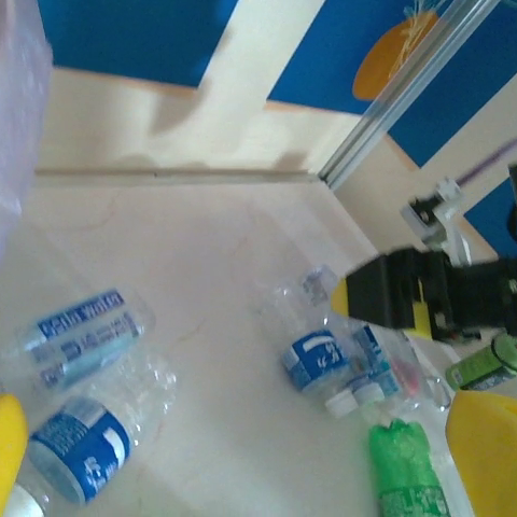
Relative to the gripper's fingertips, the label at (89, 442) is positioned 0.098 m left, 0.168 m down and 0.137 m forward.
The arm's lateral step to align the jaws with the green bottle at (407, 485) is 0.172 m right.
The vertical component of the green bottle at (407, 485)'s offset from the gripper axis, in the wrist image, is 0.305 m down.
To be level with the green bottle at (407, 485), the gripper must still advance 0.205 m.
